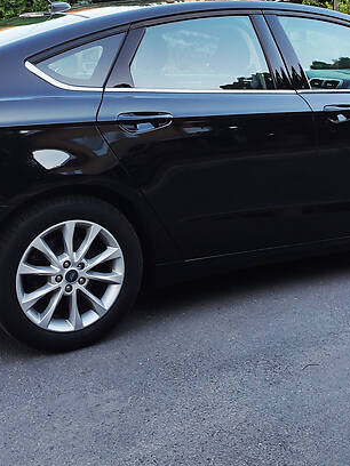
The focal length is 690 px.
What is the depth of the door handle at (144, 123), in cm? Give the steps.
Endpoints: (116, 121), (173, 119)
Real size ≈ 23.3 cm
Size in pixels = √((173 - 116)² + (121 - 119)²) = 57 px
Depth = focal length · real size / size in pixels = 690 · 23.3 / 57 = 282.1 cm
